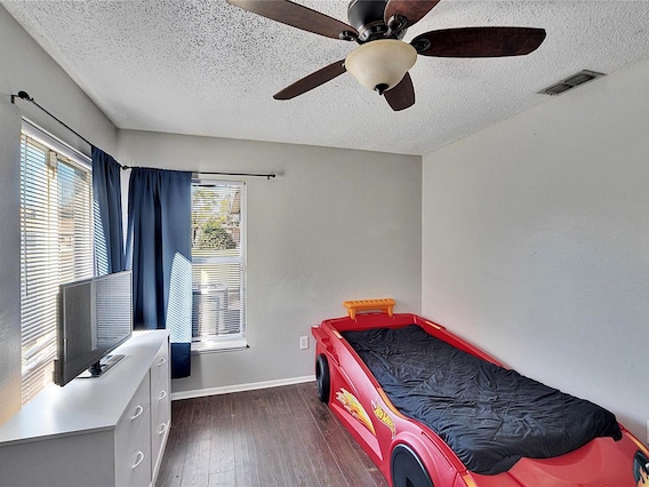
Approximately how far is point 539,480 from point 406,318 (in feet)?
6.55

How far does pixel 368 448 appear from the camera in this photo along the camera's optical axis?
6.96ft

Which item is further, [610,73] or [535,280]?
[535,280]

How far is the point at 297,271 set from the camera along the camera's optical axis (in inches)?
127

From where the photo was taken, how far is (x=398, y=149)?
11.1 ft

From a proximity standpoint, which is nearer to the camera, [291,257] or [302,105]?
[302,105]

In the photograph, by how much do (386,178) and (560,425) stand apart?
2.56 m

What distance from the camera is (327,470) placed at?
6.60 ft

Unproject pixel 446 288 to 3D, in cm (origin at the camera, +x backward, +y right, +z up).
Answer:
(-328, 125, -47)

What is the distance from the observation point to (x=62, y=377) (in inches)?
54.2

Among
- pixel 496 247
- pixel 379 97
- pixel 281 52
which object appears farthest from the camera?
pixel 496 247

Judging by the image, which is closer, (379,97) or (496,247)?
(379,97)

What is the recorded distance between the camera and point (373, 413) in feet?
6.60

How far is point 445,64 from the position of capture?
178 cm

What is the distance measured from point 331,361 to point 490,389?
120 cm

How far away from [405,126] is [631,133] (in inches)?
57.0

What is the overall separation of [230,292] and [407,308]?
1.94 meters

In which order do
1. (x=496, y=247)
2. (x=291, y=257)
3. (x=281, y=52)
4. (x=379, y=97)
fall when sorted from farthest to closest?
(x=291, y=257) → (x=496, y=247) → (x=379, y=97) → (x=281, y=52)

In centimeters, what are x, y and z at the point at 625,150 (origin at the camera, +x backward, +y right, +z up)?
(-181, 170, 53)

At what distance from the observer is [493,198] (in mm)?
2686

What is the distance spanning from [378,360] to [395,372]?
201 mm

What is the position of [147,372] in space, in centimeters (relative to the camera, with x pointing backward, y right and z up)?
(-175, -97, -71)

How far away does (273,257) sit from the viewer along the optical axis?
3143 millimetres
